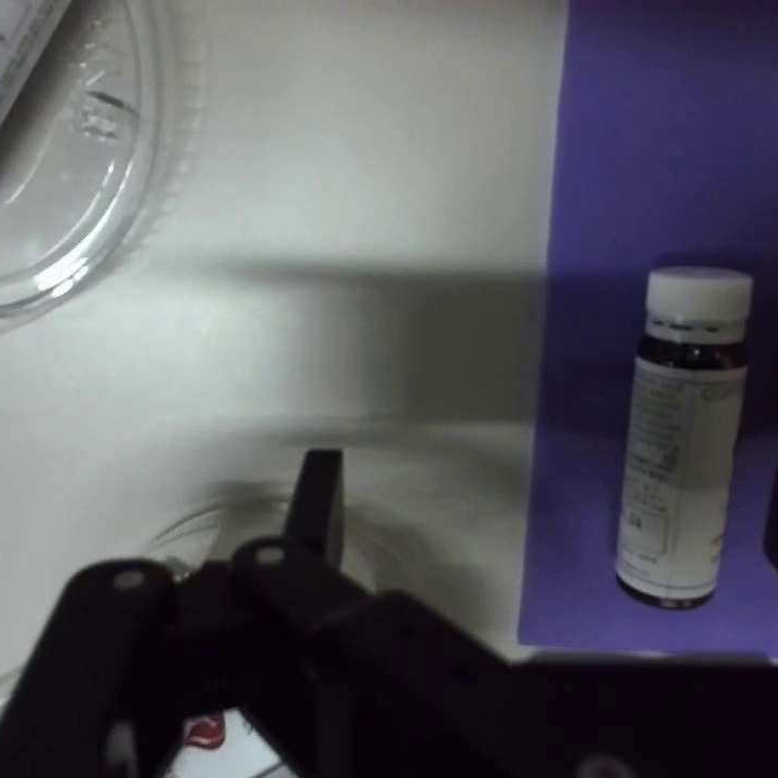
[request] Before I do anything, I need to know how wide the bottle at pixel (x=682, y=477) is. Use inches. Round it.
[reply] About 1 in
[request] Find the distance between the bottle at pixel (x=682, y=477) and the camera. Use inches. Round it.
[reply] About 7 in
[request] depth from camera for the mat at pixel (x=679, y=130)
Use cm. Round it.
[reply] About 18 cm
